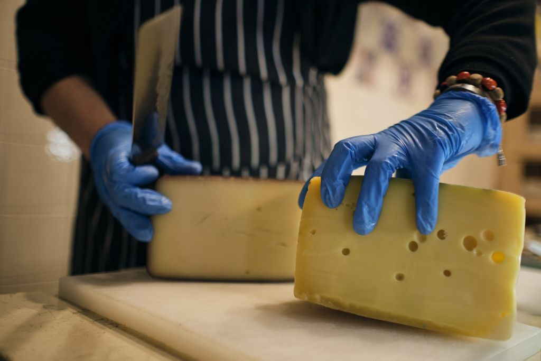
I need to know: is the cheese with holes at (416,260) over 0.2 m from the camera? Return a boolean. True
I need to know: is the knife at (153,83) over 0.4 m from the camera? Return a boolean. True
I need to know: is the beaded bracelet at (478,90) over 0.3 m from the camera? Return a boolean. True
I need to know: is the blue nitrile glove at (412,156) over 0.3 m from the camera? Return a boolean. True
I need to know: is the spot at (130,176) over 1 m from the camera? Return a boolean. False
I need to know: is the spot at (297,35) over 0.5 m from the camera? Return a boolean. True
